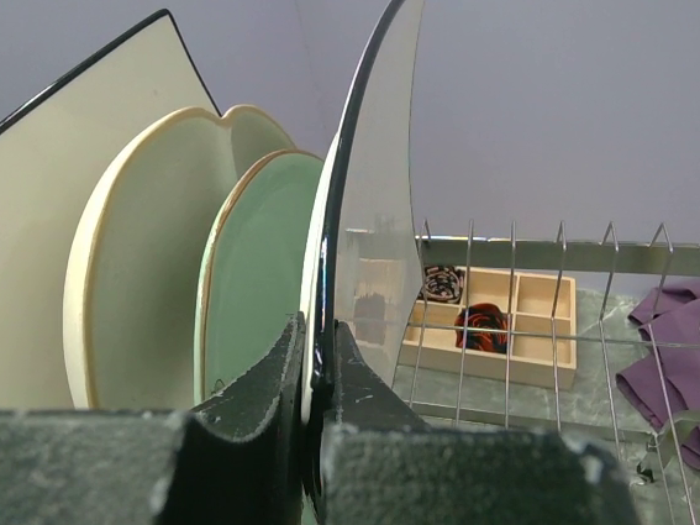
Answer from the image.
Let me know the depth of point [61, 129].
0.206 metres
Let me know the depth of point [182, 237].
0.199 metres
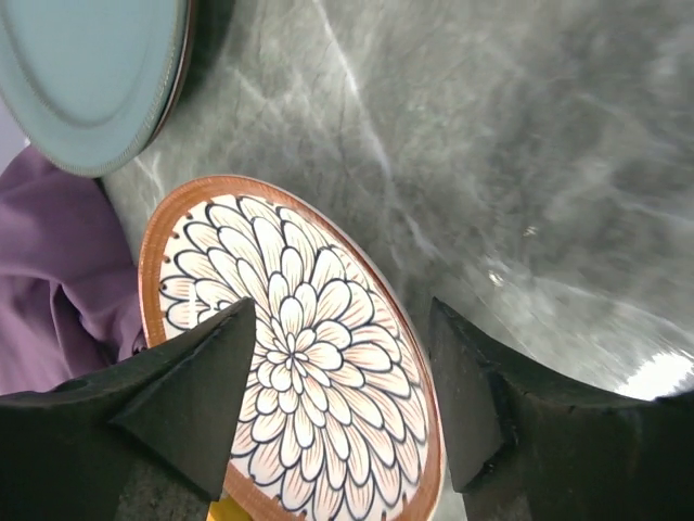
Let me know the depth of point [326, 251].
0.195 metres
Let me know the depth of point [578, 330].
0.153 metres
